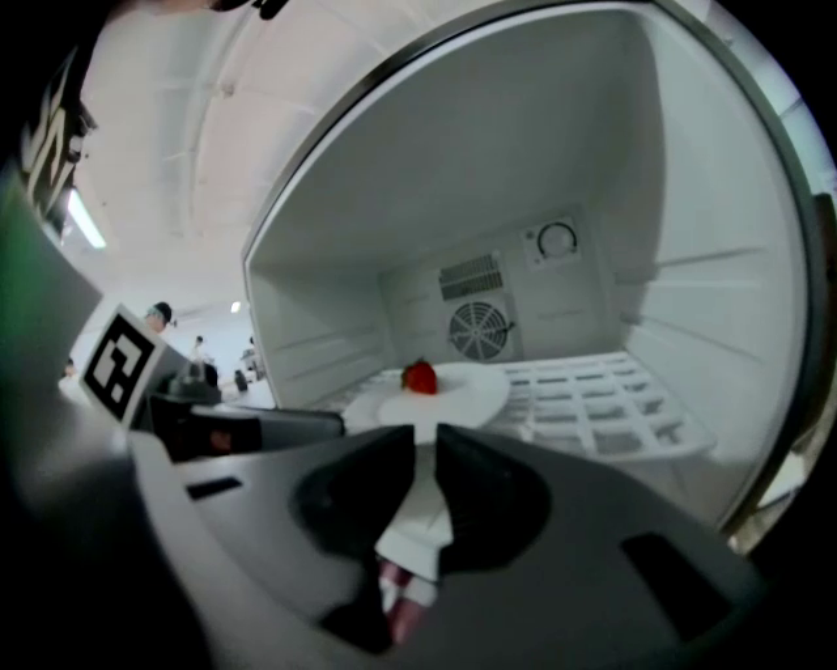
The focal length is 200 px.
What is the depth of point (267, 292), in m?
0.201
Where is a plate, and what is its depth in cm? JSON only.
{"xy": [450, 394], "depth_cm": 18.1}
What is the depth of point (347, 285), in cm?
29.8
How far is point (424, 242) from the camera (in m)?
0.254
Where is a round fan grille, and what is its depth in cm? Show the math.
Position in the image: (478, 330)
Edge pixels: (450, 323), (506, 338)
Size in pixels = sqrt((506 - 450)^2 + (338 - 323)^2) = 58 px
Actual size ≈ 7.9 cm
Distance from the camera = focal length * actual size / size in pixels = 200 * 7.9 / 58 = 27.2 cm
